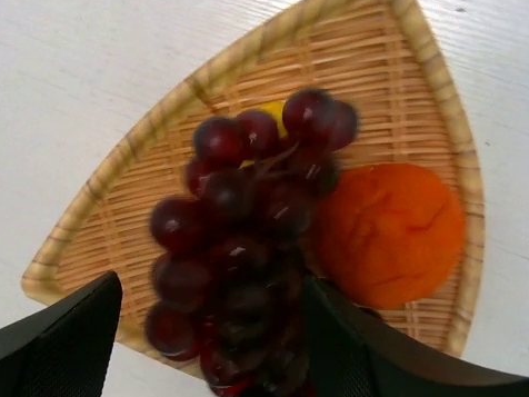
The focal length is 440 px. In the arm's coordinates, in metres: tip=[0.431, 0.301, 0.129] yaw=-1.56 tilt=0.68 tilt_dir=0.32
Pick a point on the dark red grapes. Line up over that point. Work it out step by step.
Dark red grapes: at (240, 238)
Spot straight below the gripper: (209, 281)
Error right in the picture: about 0.009 m
Error up in the picture: about 0.014 m
Picture right, in the arm's axes = (cos(yaw), sin(yaw)) = (cos(-1.56), sin(-1.56)) = (0.011, -1.000)
Picture up, in the arm's axes = (-sin(yaw), cos(yaw)) = (1.000, 0.011)
Move = error right * picture right + error up * picture up = 0.009 * (0.011, -1.000) + 0.014 * (1.000, 0.011) = (0.014, -0.009) m
Target = tip + move = (0.431, 0.301) + (0.014, -0.009) = (0.445, 0.292) m
Distance to move = sqrt(0.014^2 + (-0.009)^2) = 0.017 m
Already lined up (within 0.02 m)? 0.017 < 0.02, so yes
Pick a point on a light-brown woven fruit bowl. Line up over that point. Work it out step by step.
Light-brown woven fruit bowl: at (128, 172)
Spot straight below the gripper: (209, 281)
Error right in the picture: about -0.065 m
Error up in the picture: about 0.028 m
Picture right, in the arm's axes = (cos(yaw), sin(yaw)) = (cos(-1.56), sin(-1.56)) = (0.011, -1.000)
Picture up, in the arm's axes = (-sin(yaw), cos(yaw)) = (1.000, 0.011)
Move = error right * picture right + error up * picture up = -0.065 * (0.011, -1.000) + 0.028 * (1.000, 0.011) = (0.027, 0.065) m
Target = tip + move = (0.431, 0.301) + (0.027, 0.065) = (0.458, 0.366) m
Distance to move = sqrt(0.027^2 + 0.065^2) = 0.070 m
Already lined up (within 0.02 m)? 0.070 >= 0.02, so no
